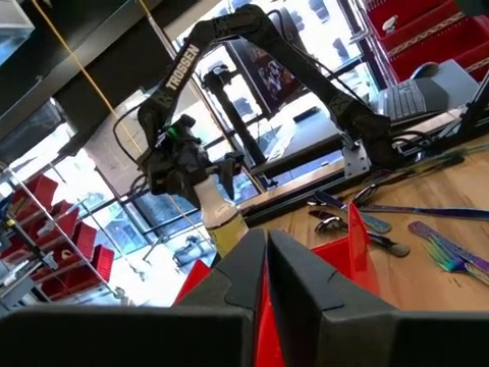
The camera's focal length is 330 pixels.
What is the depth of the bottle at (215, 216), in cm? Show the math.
Real span ≈ 6.2 cm
Opposite edges: (204, 223), (235, 206)
Span in pixels = √((235 - 204)² + (223 - 206)²) = 35 px
Depth = focal length × real span / span in pixels = 330 × 6.2 / 35 = 58.5 cm
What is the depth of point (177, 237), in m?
4.086
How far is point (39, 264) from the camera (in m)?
2.482
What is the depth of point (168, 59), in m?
3.377
